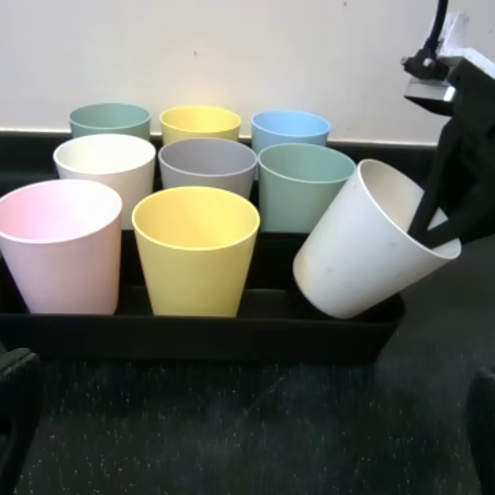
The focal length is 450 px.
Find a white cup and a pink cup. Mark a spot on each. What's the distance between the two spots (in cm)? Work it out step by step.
White cup: at (359, 261), depth: about 25.0 cm
Pink cup: at (58, 246), depth: about 23.9 cm
Gap in the image plane: about 16.5 cm
Depth gap = 25.0 - 23.9 = 1.1 cm
Total distance = sqrt(gap in the image plane^2 + depth gap^2) = sqrt(16.5^2 + 1.1^2) = 16.5 cm
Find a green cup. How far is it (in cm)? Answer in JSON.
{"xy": [305, 184], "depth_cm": 31.7}
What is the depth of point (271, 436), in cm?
24.6
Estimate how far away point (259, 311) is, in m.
0.330
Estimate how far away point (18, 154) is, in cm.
47.9
